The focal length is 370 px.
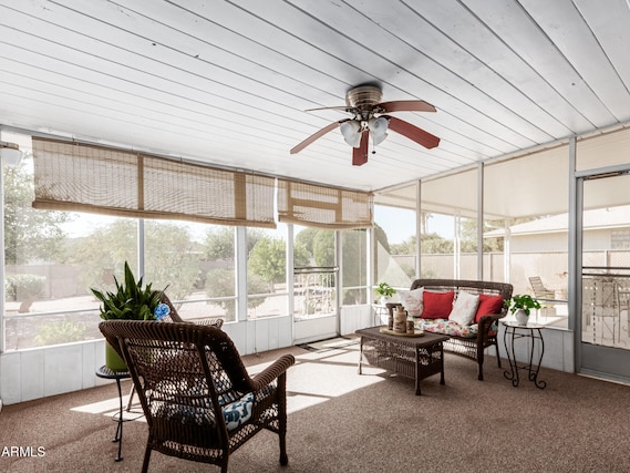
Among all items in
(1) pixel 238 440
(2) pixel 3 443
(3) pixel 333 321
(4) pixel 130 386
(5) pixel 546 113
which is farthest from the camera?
(3) pixel 333 321

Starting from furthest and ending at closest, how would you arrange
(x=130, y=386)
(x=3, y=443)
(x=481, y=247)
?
(x=481, y=247), (x=130, y=386), (x=3, y=443)

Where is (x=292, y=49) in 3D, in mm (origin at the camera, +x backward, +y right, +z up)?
(-2184, -129, 1103)

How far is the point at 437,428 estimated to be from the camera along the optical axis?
2690 millimetres

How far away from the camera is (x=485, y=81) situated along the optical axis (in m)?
2.57

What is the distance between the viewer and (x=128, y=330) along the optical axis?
1.78 meters

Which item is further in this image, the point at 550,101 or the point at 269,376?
the point at 550,101

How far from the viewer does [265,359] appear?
464 cm

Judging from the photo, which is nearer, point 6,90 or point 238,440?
point 238,440

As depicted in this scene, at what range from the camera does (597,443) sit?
2425 mm

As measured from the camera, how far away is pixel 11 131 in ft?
11.1

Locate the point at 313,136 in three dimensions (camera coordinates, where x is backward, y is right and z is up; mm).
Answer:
(-2721, -7, 732)

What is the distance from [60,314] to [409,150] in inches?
157

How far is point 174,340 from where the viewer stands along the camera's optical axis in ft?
5.59

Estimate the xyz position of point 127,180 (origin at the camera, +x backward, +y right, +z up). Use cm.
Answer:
(-392, -196, 59)

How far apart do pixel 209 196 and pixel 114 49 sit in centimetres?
243

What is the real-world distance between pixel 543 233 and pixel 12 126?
5.42 m

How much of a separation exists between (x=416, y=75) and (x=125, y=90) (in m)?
2.07

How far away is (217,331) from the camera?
1.67 metres

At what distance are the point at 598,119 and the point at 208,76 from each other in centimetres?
338

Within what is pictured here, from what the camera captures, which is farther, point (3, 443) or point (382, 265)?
point (382, 265)

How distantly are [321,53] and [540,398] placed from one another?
331 cm

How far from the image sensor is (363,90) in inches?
102
